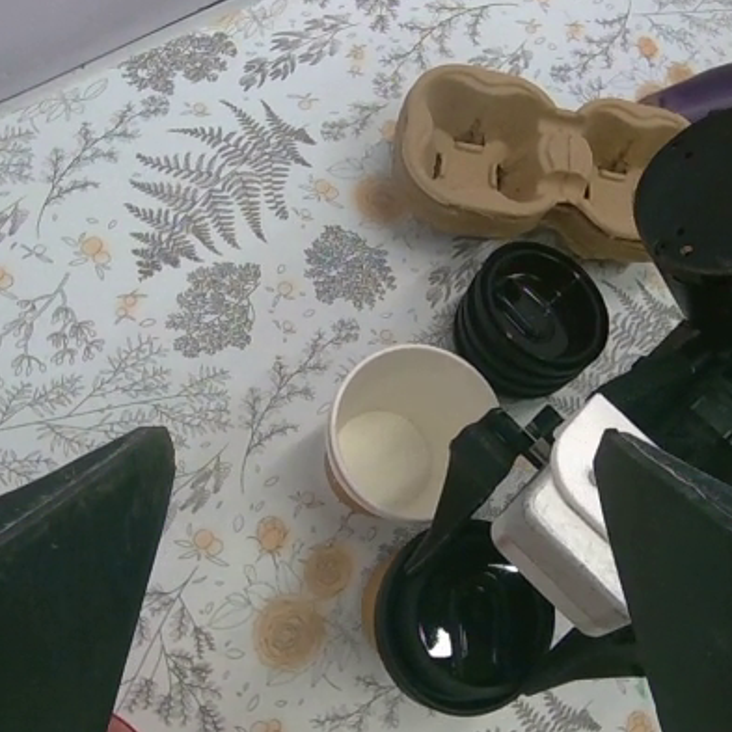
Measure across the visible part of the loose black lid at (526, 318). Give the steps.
True size ≈ 8.7 cm
Edge pixels: (480, 269), (580, 374)
Apparent size = √((580 - 480)² + (374 - 269)²) = 145 px
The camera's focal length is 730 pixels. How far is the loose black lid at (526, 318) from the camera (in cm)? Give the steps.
Depth = focal length × true size / apparent size = 730 × 8.7 / 145 = 43.8 cm
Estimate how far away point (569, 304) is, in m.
0.470
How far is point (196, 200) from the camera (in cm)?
47.9
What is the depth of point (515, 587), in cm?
34.5
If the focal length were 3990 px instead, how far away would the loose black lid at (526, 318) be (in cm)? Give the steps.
Depth = focal length × true size / apparent size = 3990 × 8.7 / 145 = 239.4 cm
